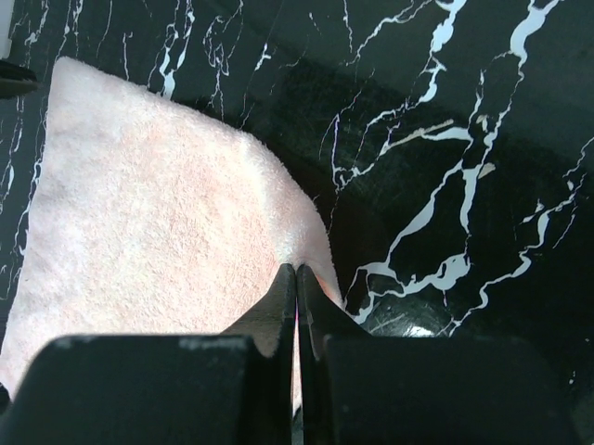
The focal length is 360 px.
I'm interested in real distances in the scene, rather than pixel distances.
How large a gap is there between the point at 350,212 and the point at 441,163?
0.169 ft

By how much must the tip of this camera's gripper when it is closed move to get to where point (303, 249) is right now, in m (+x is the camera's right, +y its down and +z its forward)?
(0.003, -0.009, 0.016)

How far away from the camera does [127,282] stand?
0.904 feet

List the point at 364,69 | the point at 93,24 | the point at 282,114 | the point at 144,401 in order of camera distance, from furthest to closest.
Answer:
the point at 93,24 → the point at 282,114 → the point at 364,69 → the point at 144,401

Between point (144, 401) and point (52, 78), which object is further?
point (52, 78)

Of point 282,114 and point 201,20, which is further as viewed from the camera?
point 201,20

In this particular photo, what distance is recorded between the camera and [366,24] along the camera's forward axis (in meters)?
0.18

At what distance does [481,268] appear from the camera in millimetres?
165

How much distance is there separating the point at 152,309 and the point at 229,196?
0.11m

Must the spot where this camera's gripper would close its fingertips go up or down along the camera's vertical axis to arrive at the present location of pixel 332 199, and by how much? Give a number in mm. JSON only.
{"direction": "up", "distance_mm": 34}

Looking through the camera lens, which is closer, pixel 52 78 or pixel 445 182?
pixel 445 182

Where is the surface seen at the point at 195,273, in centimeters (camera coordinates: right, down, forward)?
(-6.9, 3.1, 23.8)

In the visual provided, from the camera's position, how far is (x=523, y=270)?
15.7 cm

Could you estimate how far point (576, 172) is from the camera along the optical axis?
0.15m

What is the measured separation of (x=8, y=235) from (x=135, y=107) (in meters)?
0.25

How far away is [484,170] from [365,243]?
0.07 meters

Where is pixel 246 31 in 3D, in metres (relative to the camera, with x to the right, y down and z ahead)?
(-0.033, -0.119, 0.221)

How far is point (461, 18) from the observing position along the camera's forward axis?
16.3 cm

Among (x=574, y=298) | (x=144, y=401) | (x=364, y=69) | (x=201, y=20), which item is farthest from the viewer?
(x=201, y=20)

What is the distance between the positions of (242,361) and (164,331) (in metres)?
0.25

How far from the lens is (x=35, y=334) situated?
0.34 meters

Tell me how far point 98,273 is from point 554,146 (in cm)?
31.3

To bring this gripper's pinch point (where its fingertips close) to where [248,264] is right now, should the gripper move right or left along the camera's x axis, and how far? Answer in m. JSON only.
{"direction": "left", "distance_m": 0.030}

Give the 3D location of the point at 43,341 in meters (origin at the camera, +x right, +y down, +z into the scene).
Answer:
(-0.243, 0.109, 0.339)

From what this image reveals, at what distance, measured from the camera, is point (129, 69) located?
274mm

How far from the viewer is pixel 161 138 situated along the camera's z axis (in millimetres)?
245

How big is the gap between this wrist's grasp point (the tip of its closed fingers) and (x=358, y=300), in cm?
6.0
